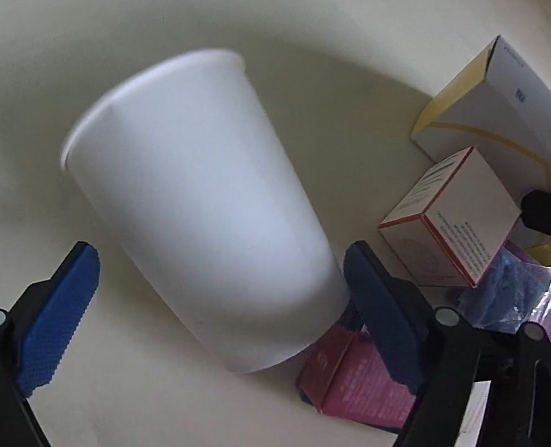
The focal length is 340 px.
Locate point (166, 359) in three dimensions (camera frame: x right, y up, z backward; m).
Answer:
(-0.042, -0.057, -0.127)

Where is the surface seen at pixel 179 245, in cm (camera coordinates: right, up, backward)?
(-2.3, -0.6, -8.2)

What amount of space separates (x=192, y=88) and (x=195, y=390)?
115 mm

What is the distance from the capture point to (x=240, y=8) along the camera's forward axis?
14.9cm

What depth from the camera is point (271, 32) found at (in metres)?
0.149

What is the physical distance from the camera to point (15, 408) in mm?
44

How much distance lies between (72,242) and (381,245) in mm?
131

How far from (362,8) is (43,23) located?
180 millimetres

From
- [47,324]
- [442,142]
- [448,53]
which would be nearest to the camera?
[47,324]

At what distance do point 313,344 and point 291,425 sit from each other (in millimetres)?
40

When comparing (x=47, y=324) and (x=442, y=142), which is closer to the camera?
(x=47, y=324)

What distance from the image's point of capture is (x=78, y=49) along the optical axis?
0.133 meters

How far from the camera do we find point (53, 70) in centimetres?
13.0

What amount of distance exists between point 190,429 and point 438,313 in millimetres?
108

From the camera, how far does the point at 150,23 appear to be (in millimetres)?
140

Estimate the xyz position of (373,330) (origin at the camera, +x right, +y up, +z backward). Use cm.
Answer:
(2.9, -3.2, -9.5)

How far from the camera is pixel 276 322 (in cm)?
9.2

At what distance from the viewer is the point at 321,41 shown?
6.03 inches

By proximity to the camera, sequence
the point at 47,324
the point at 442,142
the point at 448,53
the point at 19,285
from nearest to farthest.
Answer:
the point at 47,324, the point at 19,285, the point at 442,142, the point at 448,53

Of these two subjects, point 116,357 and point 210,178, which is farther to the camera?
point 116,357

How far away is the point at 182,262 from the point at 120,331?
0.217ft

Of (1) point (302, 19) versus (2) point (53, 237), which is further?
(1) point (302, 19)

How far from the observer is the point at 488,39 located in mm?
176
